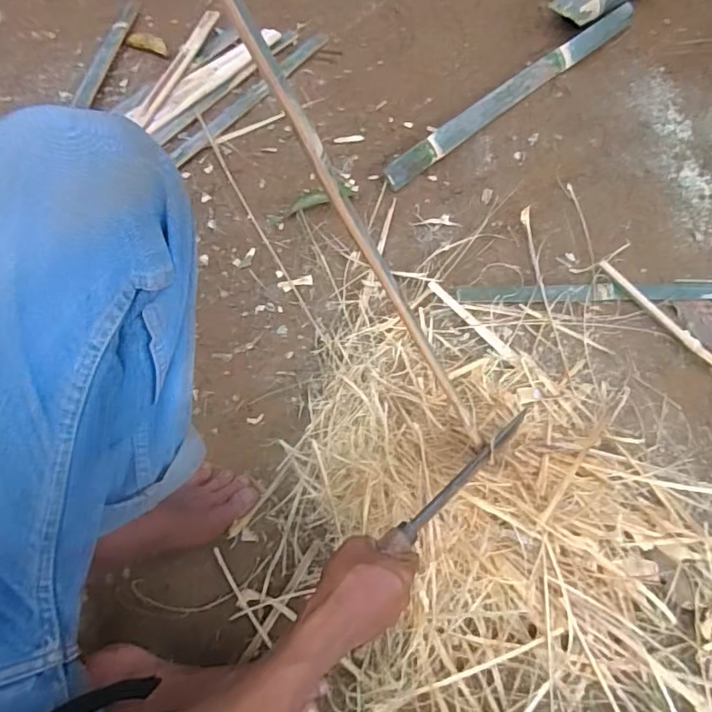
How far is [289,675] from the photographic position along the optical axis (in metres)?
0.397

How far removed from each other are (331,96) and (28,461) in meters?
0.855

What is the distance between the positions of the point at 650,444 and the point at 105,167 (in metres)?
0.664

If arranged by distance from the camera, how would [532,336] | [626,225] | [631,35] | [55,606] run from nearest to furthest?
1. [55,606]
2. [532,336]
3. [626,225]
4. [631,35]

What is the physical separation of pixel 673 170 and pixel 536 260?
1.070ft

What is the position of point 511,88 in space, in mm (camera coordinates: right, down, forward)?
(287, -492, 925)

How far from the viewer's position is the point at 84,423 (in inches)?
15.06

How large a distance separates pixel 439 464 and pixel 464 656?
20.4 cm

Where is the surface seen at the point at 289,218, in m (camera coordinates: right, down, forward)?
(-0.101, -0.223, 0.856)

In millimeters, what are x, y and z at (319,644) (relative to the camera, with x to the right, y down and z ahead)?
(-25, 219, 426)

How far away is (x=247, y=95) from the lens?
99.0cm

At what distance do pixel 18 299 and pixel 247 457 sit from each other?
1.375 ft

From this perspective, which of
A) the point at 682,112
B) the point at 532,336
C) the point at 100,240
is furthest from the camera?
the point at 682,112

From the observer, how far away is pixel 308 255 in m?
0.828

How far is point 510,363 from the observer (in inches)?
27.81

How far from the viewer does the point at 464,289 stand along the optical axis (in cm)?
78.2

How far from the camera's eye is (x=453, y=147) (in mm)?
901

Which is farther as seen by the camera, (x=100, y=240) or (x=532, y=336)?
(x=532, y=336)

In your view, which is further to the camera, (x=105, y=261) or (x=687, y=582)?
(x=687, y=582)

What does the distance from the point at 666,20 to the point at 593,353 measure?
836mm

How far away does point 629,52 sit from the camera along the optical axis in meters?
0.987

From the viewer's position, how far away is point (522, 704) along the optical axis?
0.555 m
